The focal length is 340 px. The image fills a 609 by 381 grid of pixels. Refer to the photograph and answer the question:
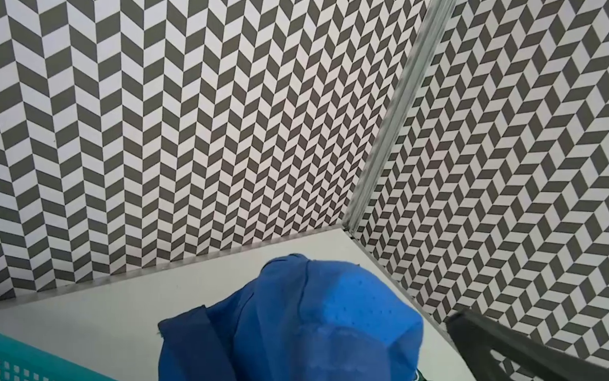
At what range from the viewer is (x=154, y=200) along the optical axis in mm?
538

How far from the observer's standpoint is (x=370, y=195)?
82.1 cm

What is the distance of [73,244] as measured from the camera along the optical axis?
49.6cm

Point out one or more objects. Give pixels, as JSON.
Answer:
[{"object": "crumpled crown", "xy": [329, 348]}]

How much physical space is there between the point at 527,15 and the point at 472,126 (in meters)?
0.165

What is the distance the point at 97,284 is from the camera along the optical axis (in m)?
0.548

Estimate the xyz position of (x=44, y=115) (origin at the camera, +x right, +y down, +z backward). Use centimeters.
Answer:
(-30.5, -8.1, -39.0)

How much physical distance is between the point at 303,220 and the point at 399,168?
232 mm

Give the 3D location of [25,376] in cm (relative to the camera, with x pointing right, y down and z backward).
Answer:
(-28.7, 17.9, -32.2)

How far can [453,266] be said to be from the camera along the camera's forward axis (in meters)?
0.694

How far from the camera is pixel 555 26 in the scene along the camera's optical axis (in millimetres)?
540

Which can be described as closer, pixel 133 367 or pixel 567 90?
pixel 133 367

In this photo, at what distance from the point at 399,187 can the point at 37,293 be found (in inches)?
27.21

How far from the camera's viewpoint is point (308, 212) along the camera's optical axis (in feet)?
2.582

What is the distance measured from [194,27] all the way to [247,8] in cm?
7.4

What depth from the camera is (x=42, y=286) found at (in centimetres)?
50.1

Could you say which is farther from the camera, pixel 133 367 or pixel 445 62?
pixel 445 62

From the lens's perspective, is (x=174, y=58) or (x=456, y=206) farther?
(x=456, y=206)
